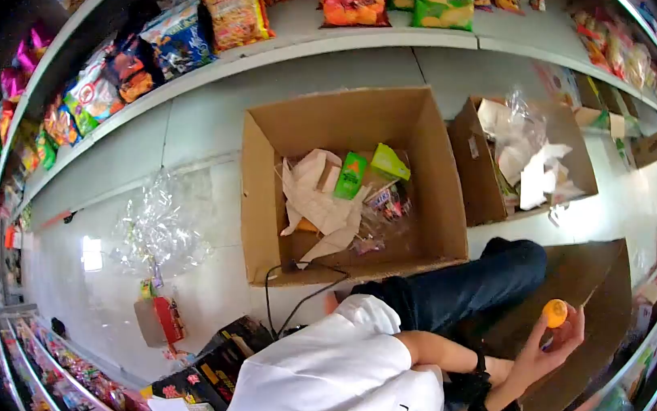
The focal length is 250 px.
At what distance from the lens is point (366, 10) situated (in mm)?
404

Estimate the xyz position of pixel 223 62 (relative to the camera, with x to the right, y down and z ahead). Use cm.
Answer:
(-26.2, -35.4, 50.1)

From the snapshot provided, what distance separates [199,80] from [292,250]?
644 millimetres

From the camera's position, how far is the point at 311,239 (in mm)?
898

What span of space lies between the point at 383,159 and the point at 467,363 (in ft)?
2.378

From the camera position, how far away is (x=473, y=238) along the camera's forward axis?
0.865 meters

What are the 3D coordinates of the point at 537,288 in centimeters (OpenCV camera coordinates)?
(46.5, 18.4, 38.5)

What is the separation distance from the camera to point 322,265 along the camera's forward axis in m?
0.886

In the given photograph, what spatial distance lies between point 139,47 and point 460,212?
88.4 cm

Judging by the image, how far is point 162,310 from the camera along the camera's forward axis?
2.887 ft

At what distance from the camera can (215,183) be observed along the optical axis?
3.541 feet

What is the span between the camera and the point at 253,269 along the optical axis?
0.550 meters

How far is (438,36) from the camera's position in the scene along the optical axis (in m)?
0.445

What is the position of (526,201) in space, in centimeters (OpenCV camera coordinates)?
(55.5, -1.4, 53.3)

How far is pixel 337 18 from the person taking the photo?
0.423 meters
